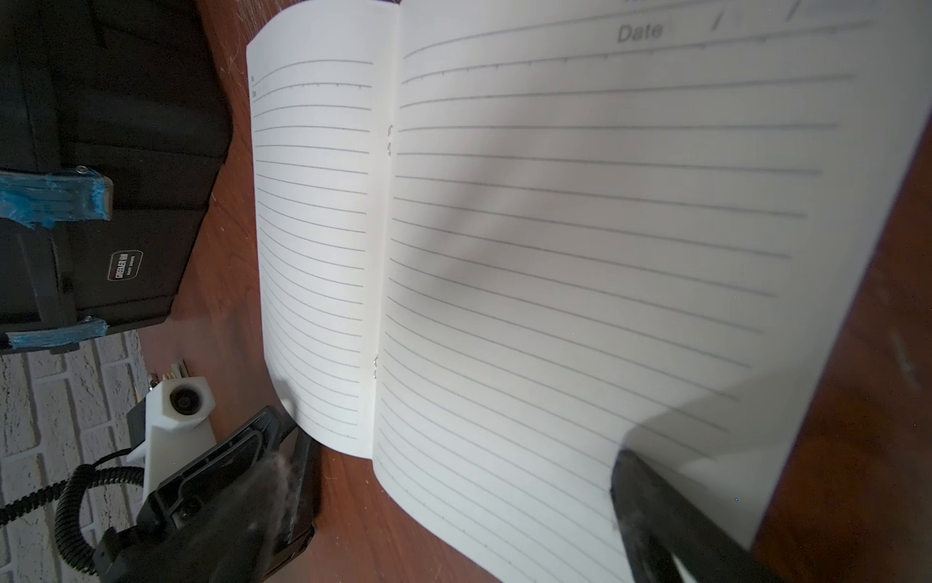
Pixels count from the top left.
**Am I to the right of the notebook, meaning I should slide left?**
no

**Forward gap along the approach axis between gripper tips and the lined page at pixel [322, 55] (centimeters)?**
11.4 cm

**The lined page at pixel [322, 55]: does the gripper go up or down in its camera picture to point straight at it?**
up

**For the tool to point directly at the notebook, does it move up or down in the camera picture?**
up

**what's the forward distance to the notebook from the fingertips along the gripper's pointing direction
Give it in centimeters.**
3.2 cm

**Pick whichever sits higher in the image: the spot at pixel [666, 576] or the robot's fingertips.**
the robot's fingertips

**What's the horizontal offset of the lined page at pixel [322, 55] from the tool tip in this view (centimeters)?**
left by 6.0 cm

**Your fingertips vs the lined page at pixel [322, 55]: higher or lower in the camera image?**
lower

